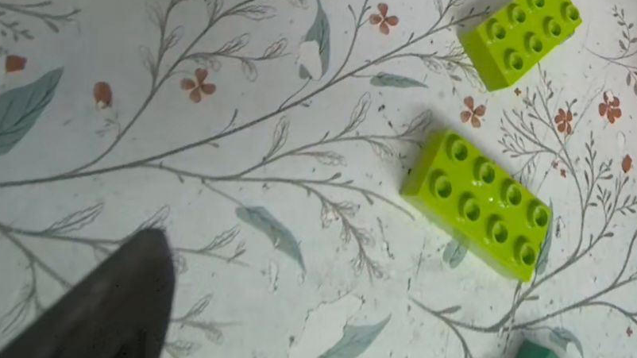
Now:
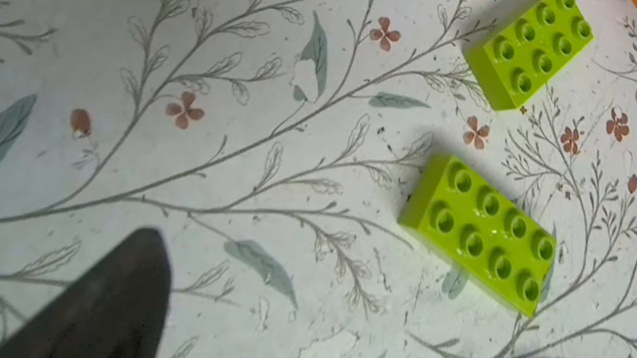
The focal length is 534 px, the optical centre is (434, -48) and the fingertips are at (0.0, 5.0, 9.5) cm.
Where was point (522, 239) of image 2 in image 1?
[518, 207]
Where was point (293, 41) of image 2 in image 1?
[298, 24]
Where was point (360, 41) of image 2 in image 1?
[360, 25]
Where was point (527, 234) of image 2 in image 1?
[523, 202]
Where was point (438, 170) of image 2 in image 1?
[436, 143]
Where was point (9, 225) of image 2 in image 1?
[38, 186]
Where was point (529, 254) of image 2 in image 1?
[525, 221]
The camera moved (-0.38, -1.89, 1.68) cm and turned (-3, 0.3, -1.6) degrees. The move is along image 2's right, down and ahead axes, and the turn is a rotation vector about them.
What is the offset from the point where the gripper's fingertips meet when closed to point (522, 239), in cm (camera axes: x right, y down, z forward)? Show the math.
In image 1: (518, 207)
Lens distortion: small
Without the rotation = (518, 207) rotated by (3, -0.3, 1.6) degrees = (507, 175)
Shift in y = 175 - 239 = -64 px
Pixels from centre = 175 - (-48) = 223 px
Depth = (focal length * move down - pixels from centre * move ahead) / shift = (534 * (-1.89) - 223 * 1.68) / (-64) = (-1009.26 - 374.64) / (-64) = -1383.9 / (-64) = 21.6 cm
Right of the camera: about 3.6 cm
Down from the camera: about 10.9 cm
From the fingertips = (right, down, depth) - fingertips = (3.6, 10.9, 21.6) - (0.0, 5.0, 9.5) = (3.6, 5.9, 12.1) cm
Between the fingers? no
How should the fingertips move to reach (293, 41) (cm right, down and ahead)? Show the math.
In image 1: (298, 24)
Lens distortion: small
Without the rotation = (298, 24) rotated by (3, -0.3, 1.6) degrees = (294, -8)
Shift in y = -8 - 41 = -49 px
Pixels from centre = -8 - (-48) = 40 px
Depth = (focal length * move down - pixels from centre * move ahead) / shift = (534 * (-1.89) - 40 * 1.68) / (-49) = (-1009.26 - 67.2) / (-49) = -1076.46 / (-49) = 22.0 cm
Right of the camera: about -5.8 cm
Down from the camera: about 3.4 cm
From the fingertips = (right, down, depth) - fingertips = (-5.8, 3.4, 22.0) - (0.0, 5.0, 9.5) = (-5.8, -1.6, 12.5) cm
Between the fingers? no
